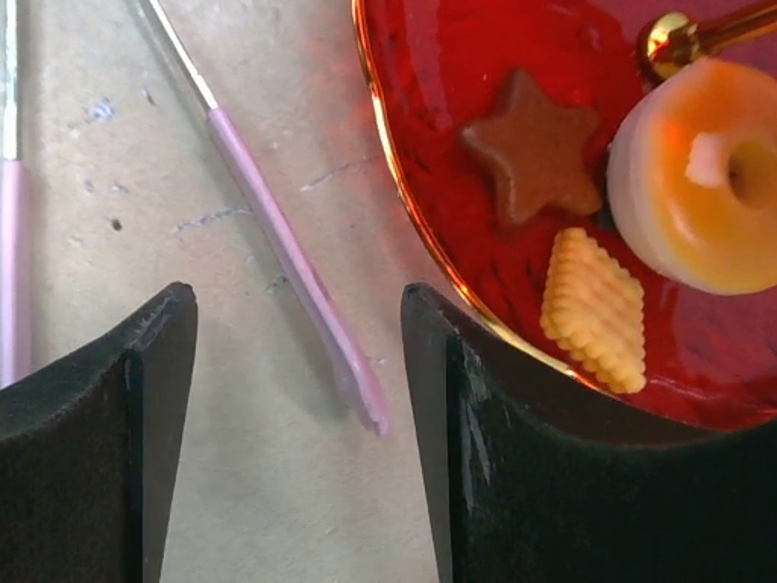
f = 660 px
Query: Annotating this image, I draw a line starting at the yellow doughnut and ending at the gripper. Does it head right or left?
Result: Left.
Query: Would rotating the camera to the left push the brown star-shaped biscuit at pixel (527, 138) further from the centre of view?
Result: Yes.
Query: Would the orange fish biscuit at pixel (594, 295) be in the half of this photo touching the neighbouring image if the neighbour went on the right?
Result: Yes.
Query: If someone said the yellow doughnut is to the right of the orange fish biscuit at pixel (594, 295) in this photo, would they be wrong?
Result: No.
